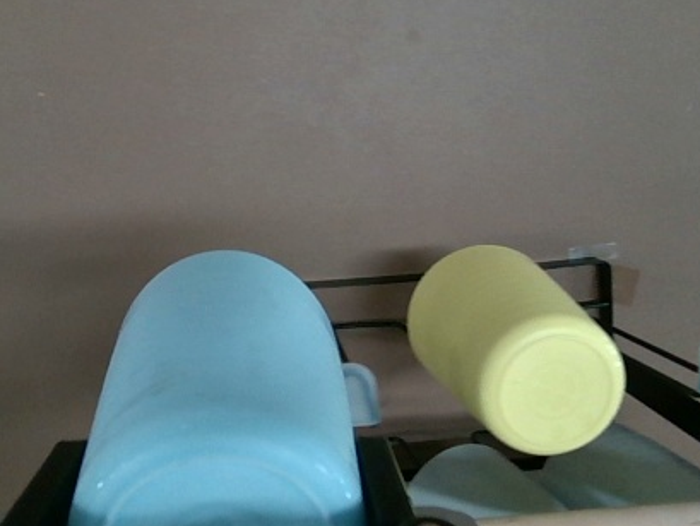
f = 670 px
* **the yellow cup at (x=505, y=338) real width (millimetres):** 59
* **real length of the yellow cup at (x=505, y=338) (millimetres):** 96
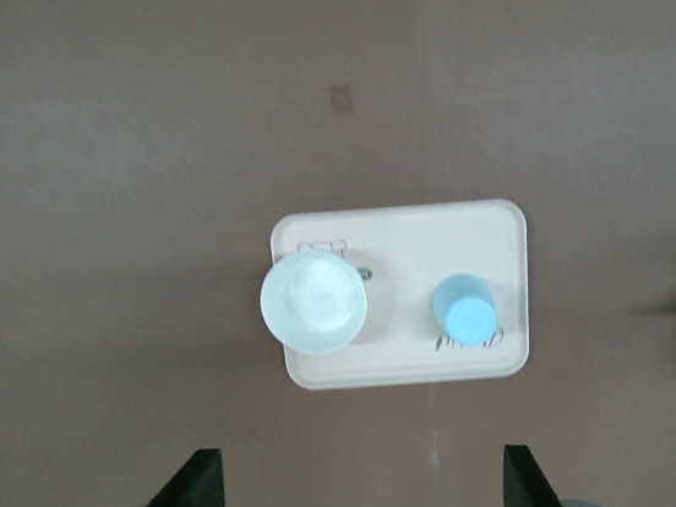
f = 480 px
* **the white bowl at (x=314, y=298) real width (millimetres):** 117
